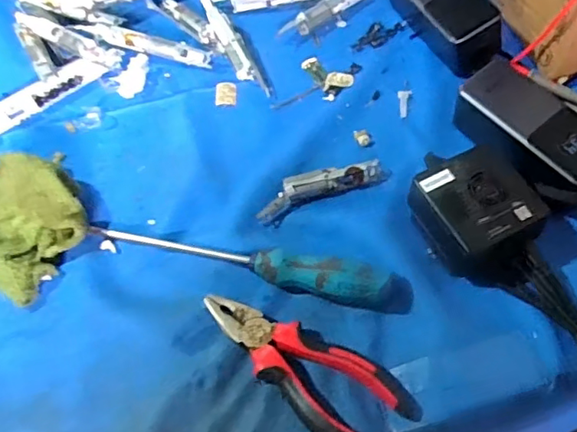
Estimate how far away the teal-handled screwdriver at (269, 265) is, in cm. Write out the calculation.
Edges: (91, 232), (411, 288)
Real size across the view ≈ 23.9 cm
Apparent size = √((411 - 91)² + (288 - 232)²) = 325 px
Focal length ≈ 570 px
Depth = focal length · real size / apparent size = 570 · 23.9 / 325 = 41.9 cm
